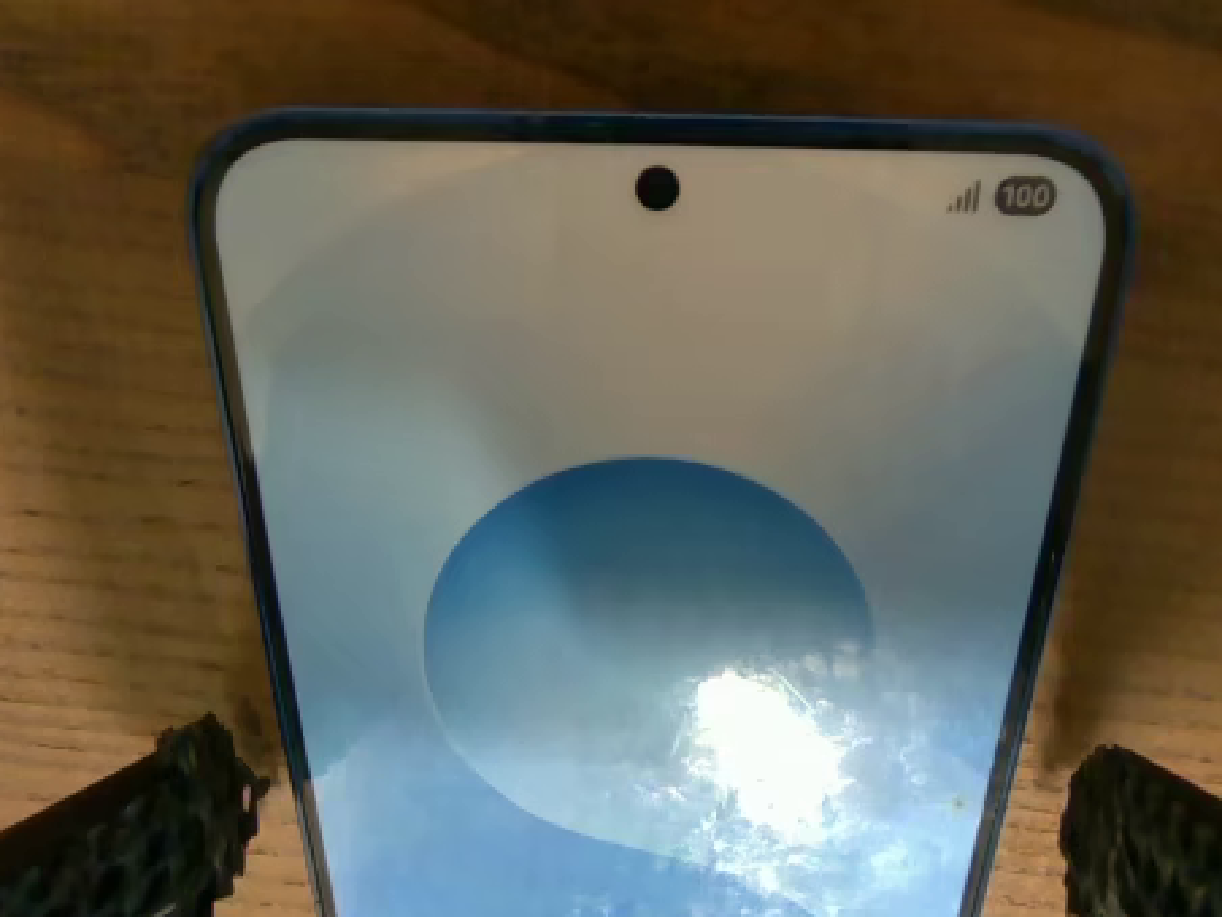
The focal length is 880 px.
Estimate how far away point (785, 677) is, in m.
0.086
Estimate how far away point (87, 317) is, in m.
0.080
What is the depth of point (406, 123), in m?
0.067
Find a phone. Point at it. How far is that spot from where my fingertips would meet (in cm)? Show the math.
Where the fingertips would meet: at (647, 799), depth: about 9.5 cm
Phone: at (663, 366), depth: about 7.4 cm
Ahead = object depth - fingertip depth = 7.4 - 9.5 = -2.1 cm
Right of the fingertips: about 0.2 cm
Down from the fingertips: about -4.4 cm
Straight-line distance = sqrt(ahead^2 + right^2 + down^2) = sqrt((-2.1)^2 + 0.2^2 + (-4.4)^2) = 4.9 cm
